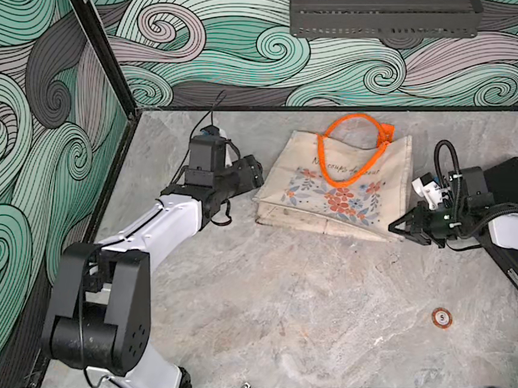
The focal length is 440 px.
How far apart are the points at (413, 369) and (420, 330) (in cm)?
7.2
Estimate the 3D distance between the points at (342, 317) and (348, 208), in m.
0.23
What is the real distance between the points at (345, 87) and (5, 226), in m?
0.84
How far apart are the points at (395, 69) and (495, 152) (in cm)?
34.2
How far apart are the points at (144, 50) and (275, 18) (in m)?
0.36
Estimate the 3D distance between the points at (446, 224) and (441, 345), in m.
0.23
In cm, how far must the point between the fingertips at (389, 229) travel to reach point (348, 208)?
10.4
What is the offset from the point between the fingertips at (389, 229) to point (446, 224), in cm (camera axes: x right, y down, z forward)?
9.1, -2.9, -10.7
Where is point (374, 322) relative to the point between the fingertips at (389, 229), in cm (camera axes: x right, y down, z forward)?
-4.2, 17.1, -7.1
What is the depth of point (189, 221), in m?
0.63
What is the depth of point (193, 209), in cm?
63.7
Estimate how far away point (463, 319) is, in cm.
86.1
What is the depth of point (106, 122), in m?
1.16
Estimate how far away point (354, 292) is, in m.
0.90
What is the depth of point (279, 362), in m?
0.81
